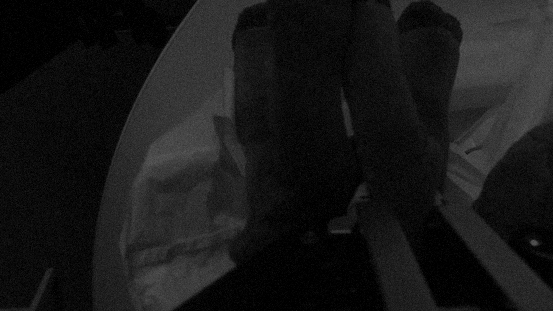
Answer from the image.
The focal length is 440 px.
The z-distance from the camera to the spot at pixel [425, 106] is 139 mm.
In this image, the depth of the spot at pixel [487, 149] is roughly 287 mm.
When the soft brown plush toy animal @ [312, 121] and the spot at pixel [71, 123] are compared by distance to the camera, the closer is the soft brown plush toy animal @ [312, 121].
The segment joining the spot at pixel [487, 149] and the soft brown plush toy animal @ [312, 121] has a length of 212 mm.
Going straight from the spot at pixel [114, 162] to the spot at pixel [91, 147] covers 1276 mm.
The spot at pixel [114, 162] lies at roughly 357 mm from the camera.
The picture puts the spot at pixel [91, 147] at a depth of 1534 mm.
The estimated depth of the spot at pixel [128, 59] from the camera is 1394 mm.
